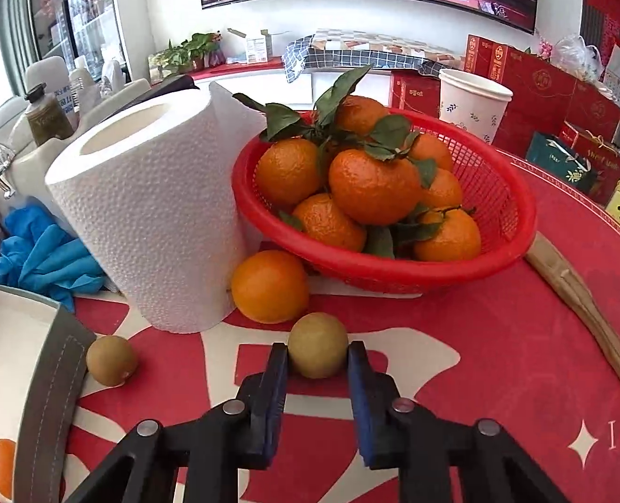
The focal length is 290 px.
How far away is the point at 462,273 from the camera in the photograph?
0.092m

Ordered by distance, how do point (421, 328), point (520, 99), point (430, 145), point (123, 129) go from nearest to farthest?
point (123, 129), point (421, 328), point (430, 145), point (520, 99)

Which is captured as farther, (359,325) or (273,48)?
(273,48)

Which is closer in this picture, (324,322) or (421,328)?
(324,322)

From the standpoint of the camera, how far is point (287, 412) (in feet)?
0.354

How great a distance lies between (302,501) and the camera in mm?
81

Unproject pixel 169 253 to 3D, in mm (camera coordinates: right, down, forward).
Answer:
(-54, 0, 102)

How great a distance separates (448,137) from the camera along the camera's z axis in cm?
18.7

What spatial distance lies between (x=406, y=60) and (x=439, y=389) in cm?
140.7

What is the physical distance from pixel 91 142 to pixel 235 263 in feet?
0.297

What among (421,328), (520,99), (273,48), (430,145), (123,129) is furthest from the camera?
(273,48)

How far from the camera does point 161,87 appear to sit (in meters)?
0.193

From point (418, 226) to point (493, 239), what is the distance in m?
0.047

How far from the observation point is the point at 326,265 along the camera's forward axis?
10.0 cm

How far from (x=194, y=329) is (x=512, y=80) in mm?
1343

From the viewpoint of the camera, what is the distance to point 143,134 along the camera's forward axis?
0.077m

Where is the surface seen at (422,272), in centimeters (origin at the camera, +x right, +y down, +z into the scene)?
(3.8, 0.7, 9.2)

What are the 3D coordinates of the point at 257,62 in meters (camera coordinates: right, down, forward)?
(-0.287, -1.045, 1.318)

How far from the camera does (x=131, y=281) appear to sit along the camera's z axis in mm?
106

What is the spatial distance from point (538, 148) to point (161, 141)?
128.3 cm

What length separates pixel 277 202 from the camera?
146mm

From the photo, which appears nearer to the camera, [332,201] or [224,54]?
[332,201]

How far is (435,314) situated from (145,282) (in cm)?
13.9
